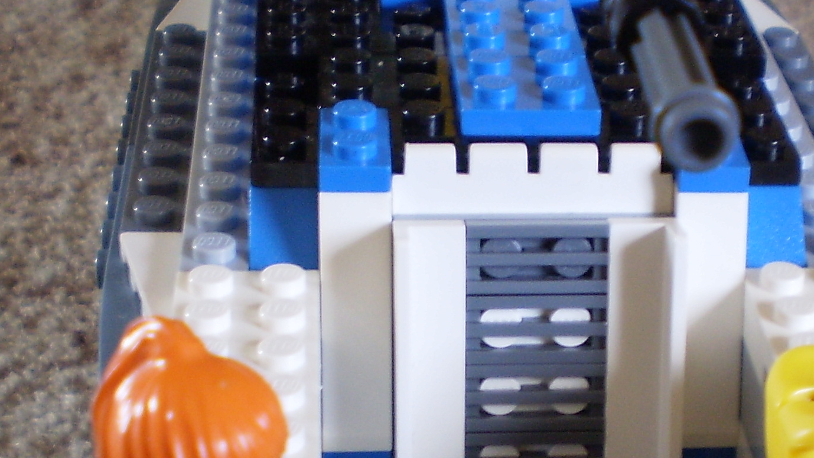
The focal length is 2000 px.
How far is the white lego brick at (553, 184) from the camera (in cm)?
22.5
